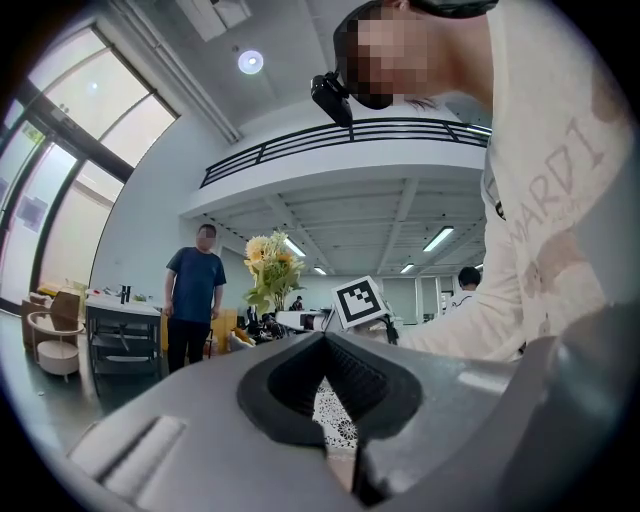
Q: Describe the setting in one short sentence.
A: It is a bright, high-ceilinged indoor workspace with an upper level and large windows.
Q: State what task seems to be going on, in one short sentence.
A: Someone seems to be operating a hand-held gripper, but the exact task isn't clear.
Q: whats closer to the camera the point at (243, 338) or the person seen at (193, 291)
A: The person seen at (193, 291).
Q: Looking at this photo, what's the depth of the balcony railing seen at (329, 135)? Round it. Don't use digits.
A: One hundred sixty-nine centimetres.
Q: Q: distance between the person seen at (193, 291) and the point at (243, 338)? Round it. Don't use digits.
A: One hundred ninety-one centimetres.
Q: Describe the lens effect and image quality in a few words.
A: Strong fisheye distortion, dark corners, slightly soft.
